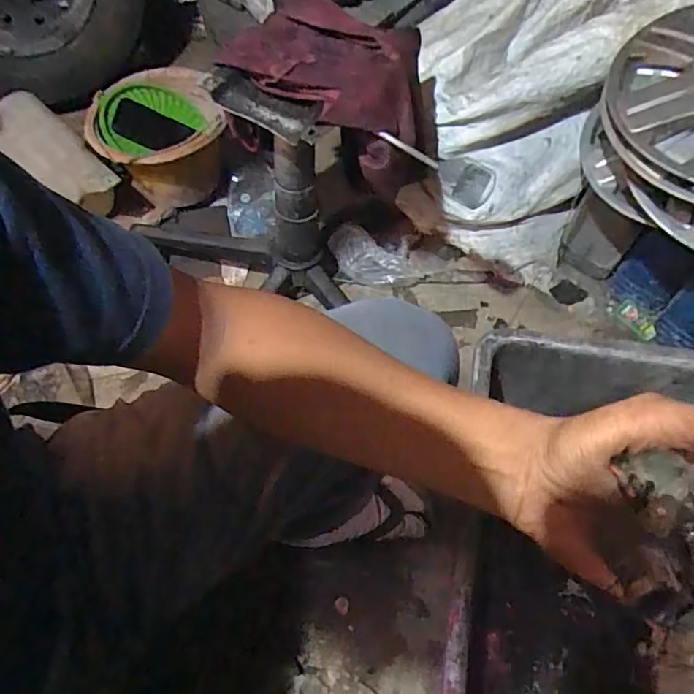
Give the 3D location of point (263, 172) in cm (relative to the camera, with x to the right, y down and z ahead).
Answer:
(-16.4, -34.1, 108.4)

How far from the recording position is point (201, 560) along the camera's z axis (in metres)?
0.50

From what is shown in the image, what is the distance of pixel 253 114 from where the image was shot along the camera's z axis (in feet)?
2.13

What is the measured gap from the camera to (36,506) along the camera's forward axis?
46.8cm

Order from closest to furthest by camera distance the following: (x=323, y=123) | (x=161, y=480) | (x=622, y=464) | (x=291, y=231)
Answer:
(x=622, y=464)
(x=161, y=480)
(x=323, y=123)
(x=291, y=231)

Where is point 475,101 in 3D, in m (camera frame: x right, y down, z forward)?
(0.193, -0.370, 0.833)

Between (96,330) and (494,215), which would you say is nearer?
(96,330)

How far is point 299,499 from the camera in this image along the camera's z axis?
61.6 cm

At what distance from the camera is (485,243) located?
39.44 inches

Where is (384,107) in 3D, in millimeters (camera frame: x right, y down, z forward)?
(44, -279, 643)

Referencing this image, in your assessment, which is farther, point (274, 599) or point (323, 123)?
point (274, 599)

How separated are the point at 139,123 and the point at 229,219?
8.88 inches

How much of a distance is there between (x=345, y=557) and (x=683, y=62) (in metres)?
0.79

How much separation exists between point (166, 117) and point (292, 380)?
84.5 cm

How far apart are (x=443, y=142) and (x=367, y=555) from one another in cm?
64.1

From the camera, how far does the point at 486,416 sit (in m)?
0.30

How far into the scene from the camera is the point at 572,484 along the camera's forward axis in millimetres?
265

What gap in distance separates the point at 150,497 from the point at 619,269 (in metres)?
0.85

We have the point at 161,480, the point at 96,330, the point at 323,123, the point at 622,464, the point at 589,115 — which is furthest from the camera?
the point at 589,115

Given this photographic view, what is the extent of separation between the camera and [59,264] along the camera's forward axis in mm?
267

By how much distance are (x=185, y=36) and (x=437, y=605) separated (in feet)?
4.57

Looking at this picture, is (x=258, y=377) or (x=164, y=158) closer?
(x=258, y=377)

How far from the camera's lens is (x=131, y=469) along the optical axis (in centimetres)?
49.3
